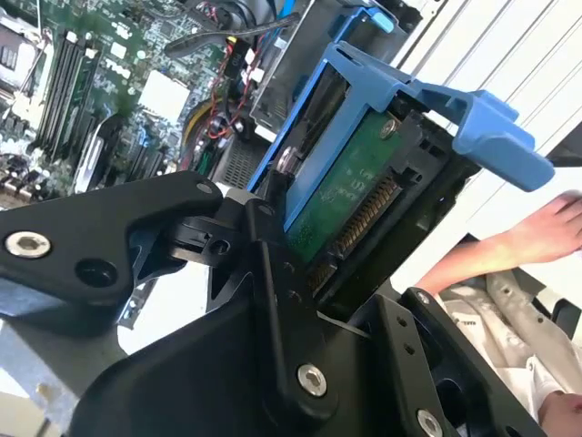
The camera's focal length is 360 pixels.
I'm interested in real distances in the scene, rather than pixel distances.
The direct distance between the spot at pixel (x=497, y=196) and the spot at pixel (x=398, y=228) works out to 472 mm.
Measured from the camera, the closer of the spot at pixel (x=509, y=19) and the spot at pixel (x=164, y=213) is the spot at pixel (x=164, y=213).
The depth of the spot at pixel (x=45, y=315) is 62 mm.
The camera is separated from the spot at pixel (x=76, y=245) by 68 mm.
